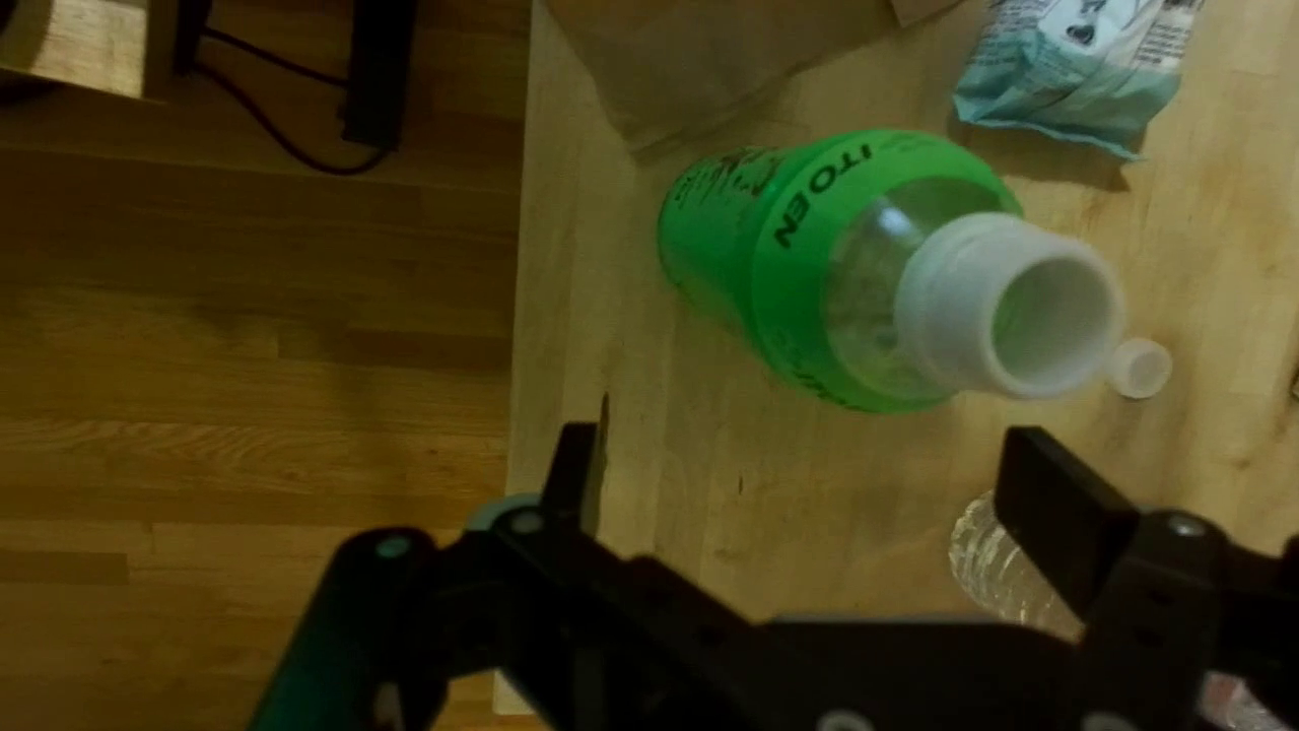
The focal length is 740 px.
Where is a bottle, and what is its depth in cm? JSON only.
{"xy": [849, 245], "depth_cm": 14.5}
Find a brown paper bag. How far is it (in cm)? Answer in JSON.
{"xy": [683, 57], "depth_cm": 28.0}
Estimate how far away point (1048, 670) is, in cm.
8.6
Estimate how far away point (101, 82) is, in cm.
36.6
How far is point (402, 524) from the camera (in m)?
1.282
